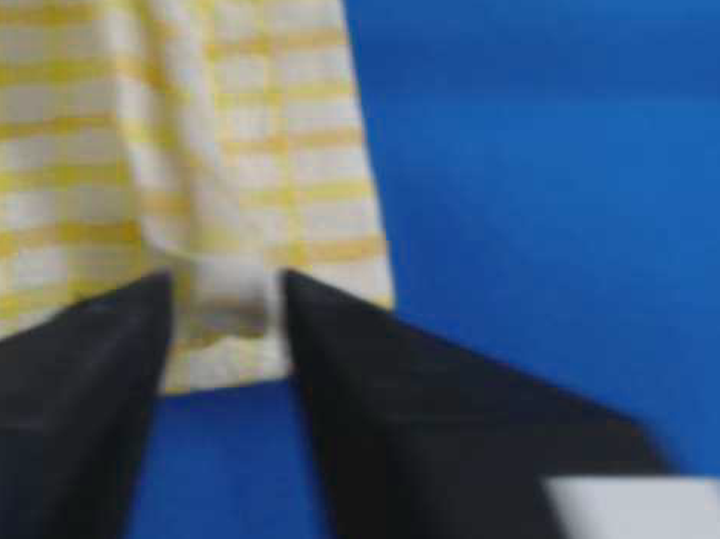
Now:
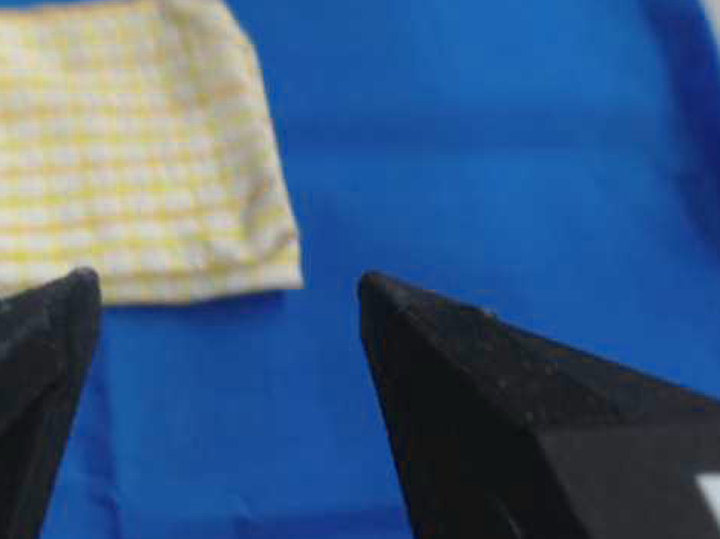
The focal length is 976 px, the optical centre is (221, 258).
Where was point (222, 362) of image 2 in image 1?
[236, 527]
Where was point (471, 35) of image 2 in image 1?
out of view
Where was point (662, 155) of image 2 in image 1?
out of view
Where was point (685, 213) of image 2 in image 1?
out of view
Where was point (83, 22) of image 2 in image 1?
out of view
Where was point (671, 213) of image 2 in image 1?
out of view
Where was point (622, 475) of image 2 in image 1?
on the gripper
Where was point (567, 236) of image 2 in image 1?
out of view
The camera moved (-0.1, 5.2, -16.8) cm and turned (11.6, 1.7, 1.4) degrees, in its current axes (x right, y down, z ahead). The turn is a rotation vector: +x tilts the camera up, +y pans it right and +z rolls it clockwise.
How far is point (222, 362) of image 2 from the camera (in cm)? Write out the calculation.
Match in image 1: (236, 527)
Lens distortion: small
Corrected for the turn = (236, 527) rotated by (-11.6, -1.7, -1.4) degrees = (217, 755)
Shift in y = 755 - 362 = 393 px
Pixels from centre = 755 - 258 = 497 px
Depth = (focal length · move down - pixels from centre · move ahead) / shift = (976 · 5.2 - 497 · (-16.8)) / 393 = (5075.2 - (-8349.6)) / 393 = 13424.8 / 393 = 34.2 cm
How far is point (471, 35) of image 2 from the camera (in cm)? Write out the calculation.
Match in image 1: out of view, so can't triangulate
Depth by eye ≈ 43.2 cm
